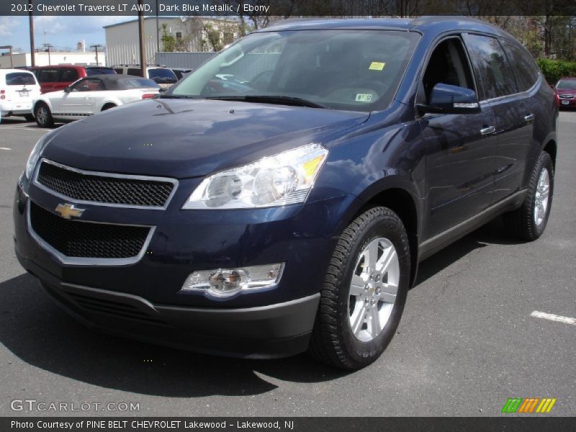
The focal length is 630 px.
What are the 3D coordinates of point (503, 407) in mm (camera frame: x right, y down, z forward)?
(1028, 912, 3027)

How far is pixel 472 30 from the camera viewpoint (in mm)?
4777

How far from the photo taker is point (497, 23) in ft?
133

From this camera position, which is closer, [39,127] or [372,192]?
[372,192]

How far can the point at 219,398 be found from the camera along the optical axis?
3.01 meters

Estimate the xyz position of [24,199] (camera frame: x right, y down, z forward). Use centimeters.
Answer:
(-139, -9, 335)

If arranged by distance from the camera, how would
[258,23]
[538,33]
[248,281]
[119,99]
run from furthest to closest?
[538,33], [258,23], [119,99], [248,281]

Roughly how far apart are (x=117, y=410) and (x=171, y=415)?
0.25 m

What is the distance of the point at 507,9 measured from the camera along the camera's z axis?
41156mm

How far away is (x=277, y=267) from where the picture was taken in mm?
2764

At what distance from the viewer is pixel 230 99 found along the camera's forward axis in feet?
13.2

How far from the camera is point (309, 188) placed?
2.88 metres

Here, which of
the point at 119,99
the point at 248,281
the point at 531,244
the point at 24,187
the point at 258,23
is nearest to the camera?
the point at 248,281

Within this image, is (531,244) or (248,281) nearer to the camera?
(248,281)

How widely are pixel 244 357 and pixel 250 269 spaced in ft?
1.44

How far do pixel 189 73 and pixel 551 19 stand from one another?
45511mm

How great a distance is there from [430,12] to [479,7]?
8344 millimetres

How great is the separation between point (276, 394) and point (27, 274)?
2.44 m

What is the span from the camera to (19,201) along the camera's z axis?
3.41 meters

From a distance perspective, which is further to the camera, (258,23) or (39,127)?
(258,23)

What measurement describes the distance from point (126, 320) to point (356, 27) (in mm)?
2579

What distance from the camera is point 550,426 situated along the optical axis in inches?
114

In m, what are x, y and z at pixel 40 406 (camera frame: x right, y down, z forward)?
(-1.12, 0.86, 2.88)
